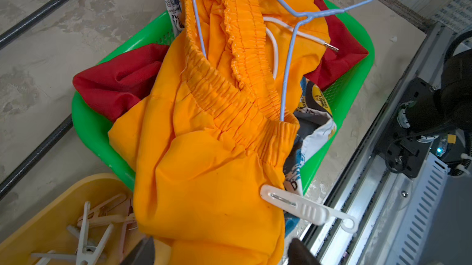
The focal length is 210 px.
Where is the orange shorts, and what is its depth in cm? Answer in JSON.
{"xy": [208, 159], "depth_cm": 17.7}
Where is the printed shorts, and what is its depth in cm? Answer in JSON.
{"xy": [314, 133], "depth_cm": 20.5}
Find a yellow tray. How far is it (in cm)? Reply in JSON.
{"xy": [43, 223], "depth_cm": 21.4}
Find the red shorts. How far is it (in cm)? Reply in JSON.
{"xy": [116, 82], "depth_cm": 21.2}
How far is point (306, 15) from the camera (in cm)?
21.6
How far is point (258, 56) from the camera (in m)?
0.204
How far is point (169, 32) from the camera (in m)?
0.275
